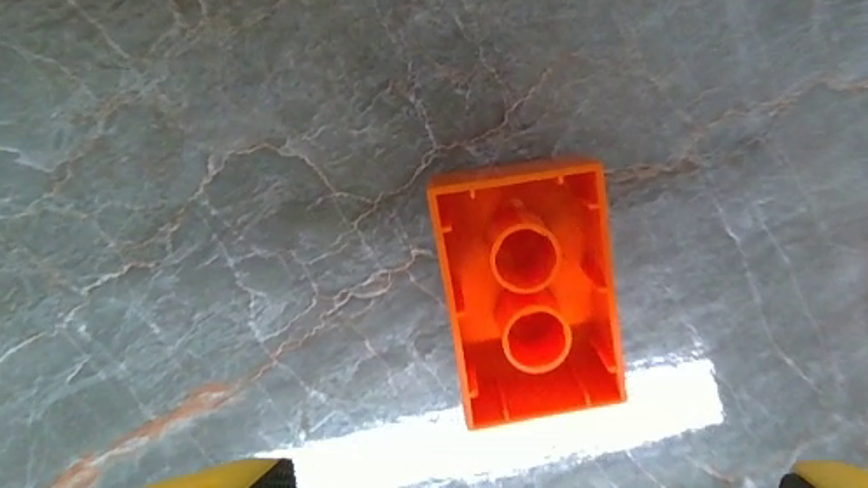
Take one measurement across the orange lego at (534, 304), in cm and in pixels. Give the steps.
True size: about 4.8 cm
Edges: (512, 167), (553, 412)
Apparent size = sqrt((553 - 512)^2 + (412 - 167)^2) = 248 px
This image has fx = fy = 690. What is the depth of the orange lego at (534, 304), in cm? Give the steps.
Depth = focal length * true size / apparent size = 690 * 4.8 / 248 = 13.4 cm
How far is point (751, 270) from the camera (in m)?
0.16
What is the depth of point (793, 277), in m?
0.16
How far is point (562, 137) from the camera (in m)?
0.14
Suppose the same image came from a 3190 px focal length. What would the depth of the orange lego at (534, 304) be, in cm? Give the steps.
Depth = focal length * true size / apparent size = 3190 * 4.8 / 248 = 61.7 cm
